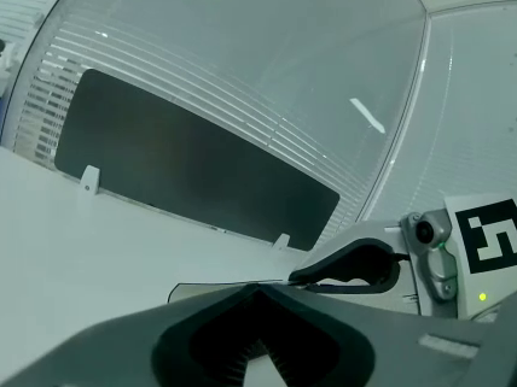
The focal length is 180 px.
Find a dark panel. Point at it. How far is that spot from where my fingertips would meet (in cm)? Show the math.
Where the fingertips would meet: at (271, 280), depth ≈ 11.0 cm
Dark panel: at (199, 175), depth ≈ 40.2 cm
Forward = object depth − fingertip depth = 40.2 − 11.0 = 29.2 cm
Right of the fingertips ≈ -14.3 cm
Down from the fingertips ≈ -10.3 cm
Straight-line distance = √(forward² + right² + down²) = √(29.2² + (-14.3)² + (-10.3)²) = 34.1 cm
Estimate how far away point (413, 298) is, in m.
0.103
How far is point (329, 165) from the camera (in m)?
0.603
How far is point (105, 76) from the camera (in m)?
0.260
